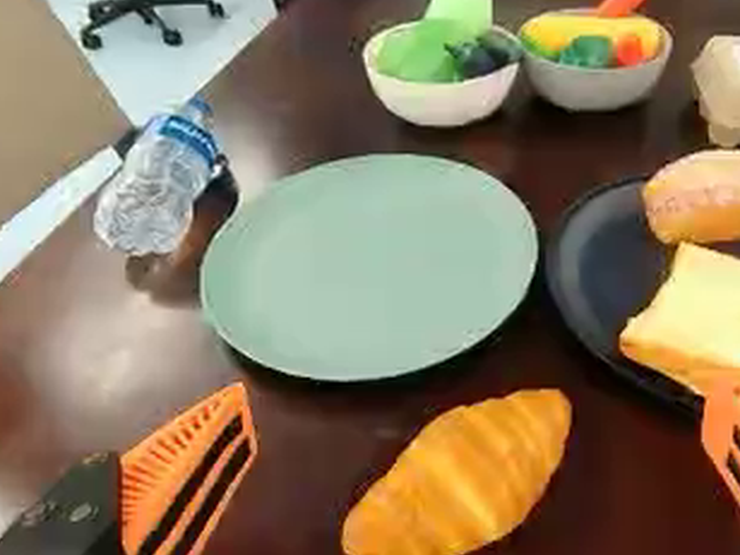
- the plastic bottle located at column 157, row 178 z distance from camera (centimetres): 49.5
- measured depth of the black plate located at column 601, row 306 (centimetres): 38.6
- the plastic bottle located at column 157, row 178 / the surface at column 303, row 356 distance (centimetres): 20.4
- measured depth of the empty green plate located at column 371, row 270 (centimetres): 45.6
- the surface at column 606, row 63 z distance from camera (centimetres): 54.4
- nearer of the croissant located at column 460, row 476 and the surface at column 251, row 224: croissant located at column 460, row 476
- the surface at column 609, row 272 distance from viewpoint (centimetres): 41.1
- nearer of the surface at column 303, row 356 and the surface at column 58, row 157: surface at column 303, row 356
